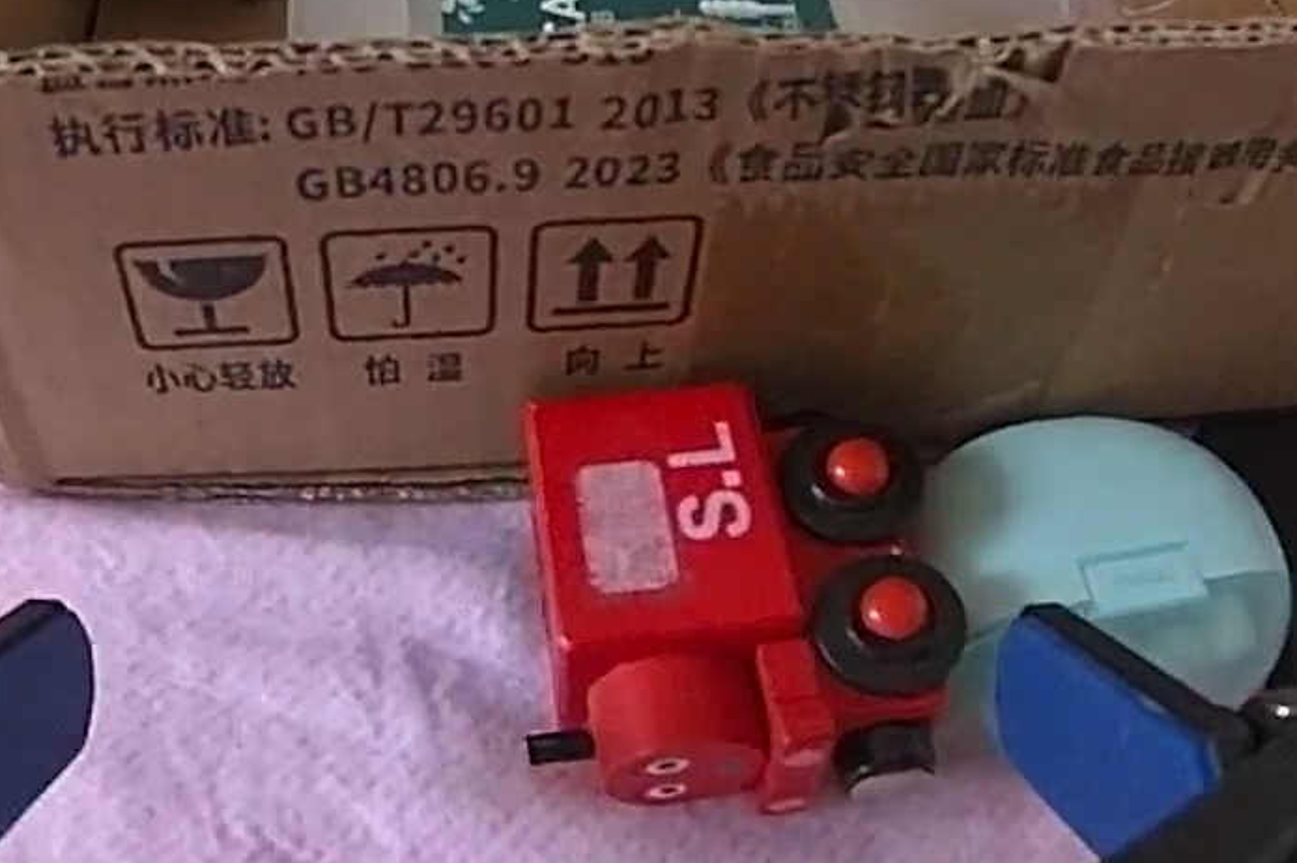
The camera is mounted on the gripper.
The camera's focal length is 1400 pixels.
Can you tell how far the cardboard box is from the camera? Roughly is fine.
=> About 15 centimetres
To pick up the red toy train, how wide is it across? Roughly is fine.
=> About 5 centimetres
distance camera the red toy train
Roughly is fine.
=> About 16 centimetres
